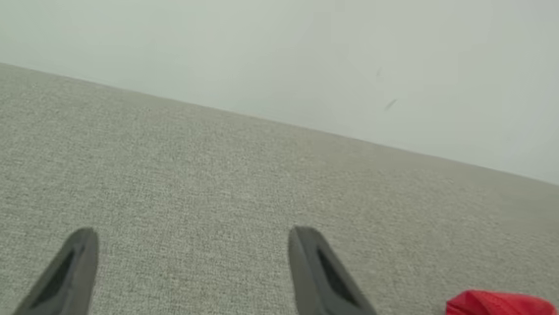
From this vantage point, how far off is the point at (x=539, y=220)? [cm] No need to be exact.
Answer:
40 cm.
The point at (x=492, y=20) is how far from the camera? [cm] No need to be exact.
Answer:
Around 61 cm.
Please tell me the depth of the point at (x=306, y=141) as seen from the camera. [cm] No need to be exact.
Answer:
The point at (x=306, y=141) sits about 41 cm away.
